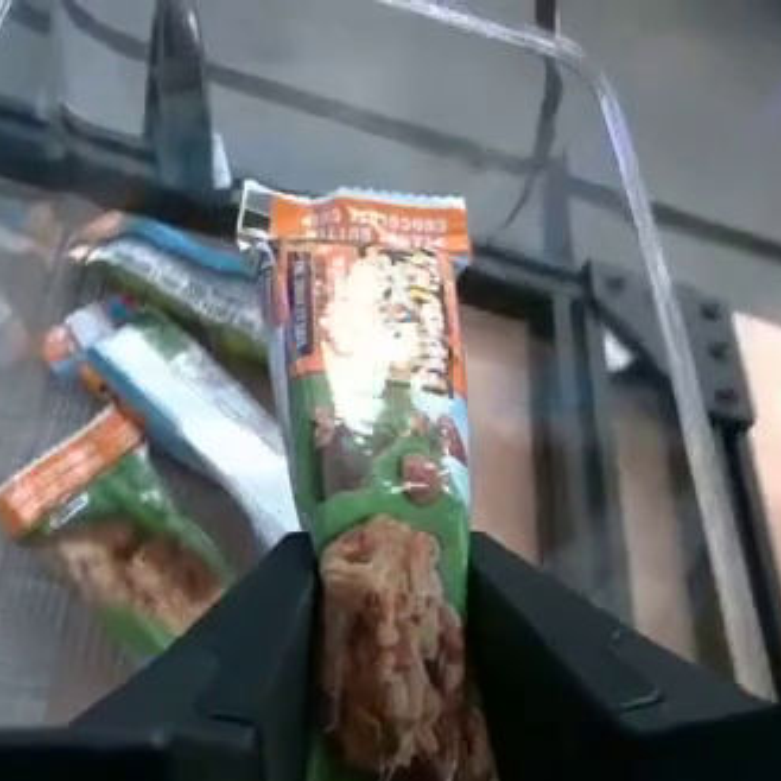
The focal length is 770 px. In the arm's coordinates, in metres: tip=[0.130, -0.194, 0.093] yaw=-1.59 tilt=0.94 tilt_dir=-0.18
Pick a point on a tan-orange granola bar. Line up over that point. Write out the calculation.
Tan-orange granola bar: pixel (373, 407)
Where the gripper would land: (387, 559)
Error right in the picture ≈ -0.008 m
Error up in the picture ≈ 0.011 m
Picture right, in the arm's axes = (cos(yaw), sin(yaw)) = (cos(-1.59), sin(-1.59)) = (-0.019, -1.000)
Picture up, in the arm's axes = (-sin(yaw), cos(yaw)) = (1.000, -0.019)
Move = error right · picture right + error up · picture up = -0.008 · (-0.019, -1.000) + 0.011 · (1.000, -0.019) = (0.011, 0.008) m
Target = tip + move = (0.130, -0.194) + (0.011, 0.008) = (0.141, -0.186) m
Length of the move = √(0.011² + 0.008²) = 0.014 m
Already lined up (within 0.02 m)? 0.014 < 0.02, so yes
